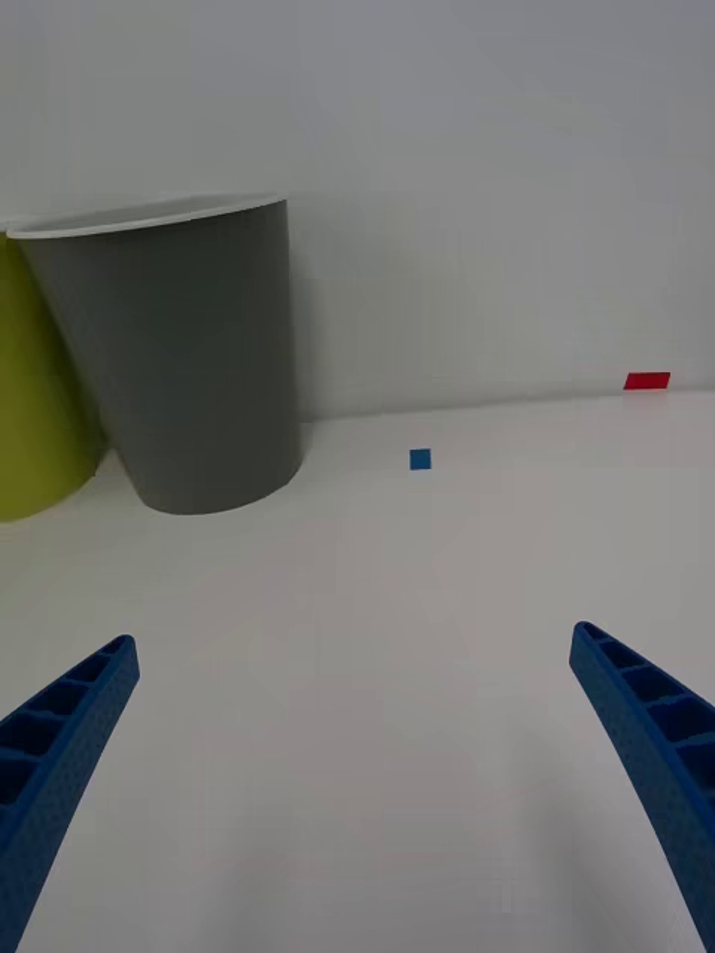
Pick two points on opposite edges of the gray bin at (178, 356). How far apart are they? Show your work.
Actual span ≈ 28.1 cm
Edges: (145, 209), (193, 514)
Apparent span = √((193 - 145)² + (514 - 209)²) = 309 px
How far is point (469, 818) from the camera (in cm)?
25.4
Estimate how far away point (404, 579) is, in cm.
39.4
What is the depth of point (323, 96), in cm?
48.5
